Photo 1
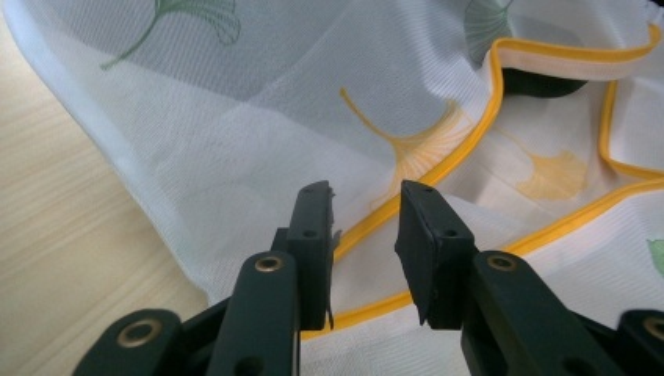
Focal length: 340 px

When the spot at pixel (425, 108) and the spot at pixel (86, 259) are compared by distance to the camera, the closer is the spot at pixel (86, 259).
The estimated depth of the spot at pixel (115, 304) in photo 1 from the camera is 13.9 cm.
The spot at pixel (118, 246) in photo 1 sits 15.4 cm from the camera.
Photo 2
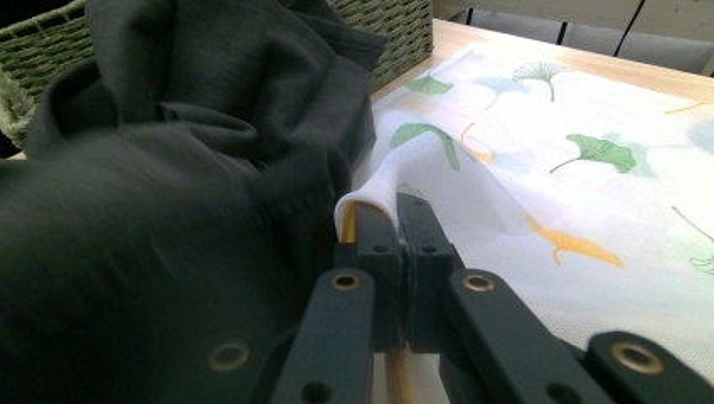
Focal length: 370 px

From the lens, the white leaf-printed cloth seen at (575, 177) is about 25.8 cm away.
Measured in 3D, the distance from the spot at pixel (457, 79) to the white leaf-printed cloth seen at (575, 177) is 16.9 cm.
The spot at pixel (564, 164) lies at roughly 26.9 cm from the camera.
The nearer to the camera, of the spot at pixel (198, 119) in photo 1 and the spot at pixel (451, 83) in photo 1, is the spot at pixel (198, 119) in photo 1.
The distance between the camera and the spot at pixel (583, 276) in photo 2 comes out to 20.7 cm.
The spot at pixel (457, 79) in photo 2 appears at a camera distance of 37.7 cm.
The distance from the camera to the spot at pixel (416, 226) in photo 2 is 9.0 cm.
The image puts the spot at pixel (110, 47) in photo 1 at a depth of 13.5 cm.
